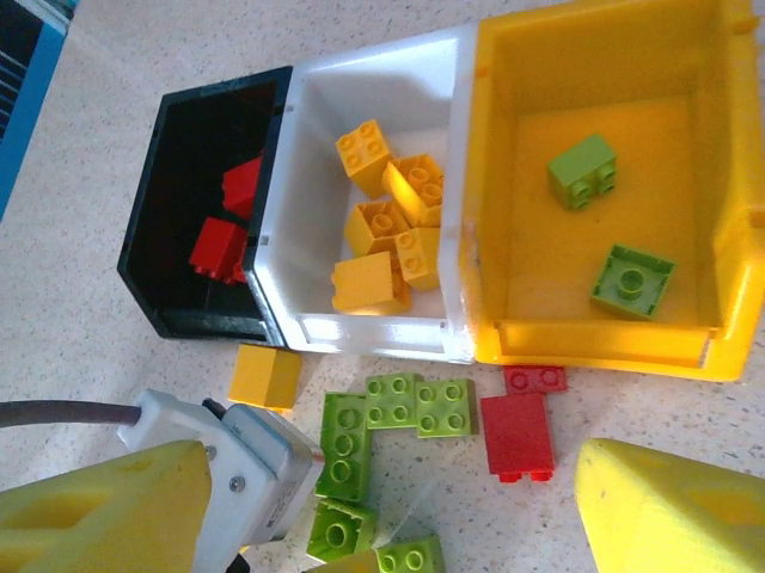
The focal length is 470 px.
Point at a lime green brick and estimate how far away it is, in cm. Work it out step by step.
Pixel: (347, 438)
Edge pixels: (341, 499), (350, 395)
Size in the image = √((350 - 341)² + (499 - 395)²) = 104 px
Actual size ≈ 6.3 cm
Depth = focal length · actual size / size in the image = 470 · 6.3 / 104 = 28.5 cm
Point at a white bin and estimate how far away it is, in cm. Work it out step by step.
Pixel: (410, 84)
Edge pixels: (363, 352), (366, 48)
Size in the image = √((366 - 363)² + (352 - 48)²) = 304 px
Actual size ≈ 18.3 cm
Depth = focal length · actual size / size in the image = 470 · 18.3 / 304 = 28.3 cm
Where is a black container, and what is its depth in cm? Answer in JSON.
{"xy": [210, 128], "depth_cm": 37.2}
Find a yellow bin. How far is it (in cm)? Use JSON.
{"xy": [654, 76], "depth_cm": 26.0}
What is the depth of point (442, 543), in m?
0.264
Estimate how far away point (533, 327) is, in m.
0.230
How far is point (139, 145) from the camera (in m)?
0.481
